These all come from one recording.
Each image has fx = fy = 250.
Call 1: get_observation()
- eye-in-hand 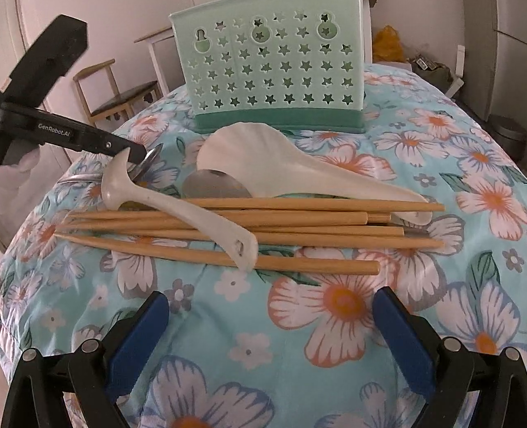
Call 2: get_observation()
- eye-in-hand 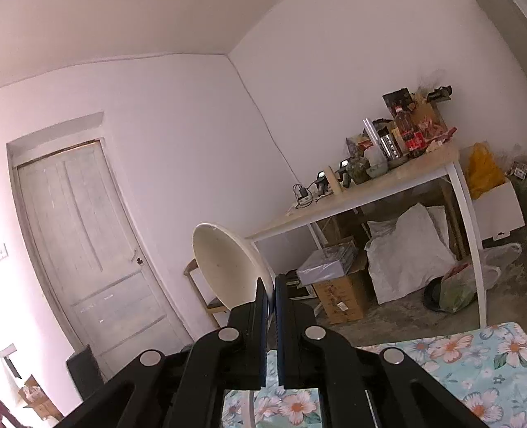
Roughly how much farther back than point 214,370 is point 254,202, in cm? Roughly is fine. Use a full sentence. The additional distance from the camera to point 254,202, beyond point 214,370, is 222 centimetres.
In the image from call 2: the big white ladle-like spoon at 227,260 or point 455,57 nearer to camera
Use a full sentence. Depth-wise, of the big white ladle-like spoon at 227,260 and point 455,57, the nearer is the big white ladle-like spoon at 227,260.
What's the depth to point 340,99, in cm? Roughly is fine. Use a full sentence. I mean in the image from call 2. The estimated depth of point 340,99 from the camera is 200 centimetres.
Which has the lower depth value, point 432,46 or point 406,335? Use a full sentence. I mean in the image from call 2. In the comparison between point 432,46 and point 406,335, the closer to the camera is point 406,335.
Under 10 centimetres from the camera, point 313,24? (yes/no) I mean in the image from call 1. no
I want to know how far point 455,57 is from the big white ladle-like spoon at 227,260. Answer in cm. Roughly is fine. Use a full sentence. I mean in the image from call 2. The estimated distance from the big white ladle-like spoon at 227,260 to point 455,57 is 216 centimetres.
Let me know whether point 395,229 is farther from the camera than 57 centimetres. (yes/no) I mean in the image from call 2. yes
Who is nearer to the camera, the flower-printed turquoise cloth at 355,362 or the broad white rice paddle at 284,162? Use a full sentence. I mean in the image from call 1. Of the flower-printed turquoise cloth at 355,362 and the broad white rice paddle at 284,162, the camera is closer to the flower-printed turquoise cloth.
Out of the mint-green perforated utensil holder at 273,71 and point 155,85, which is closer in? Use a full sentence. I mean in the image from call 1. Of the mint-green perforated utensil holder at 273,71 and point 155,85, the camera is closer to the mint-green perforated utensil holder at 273,71.
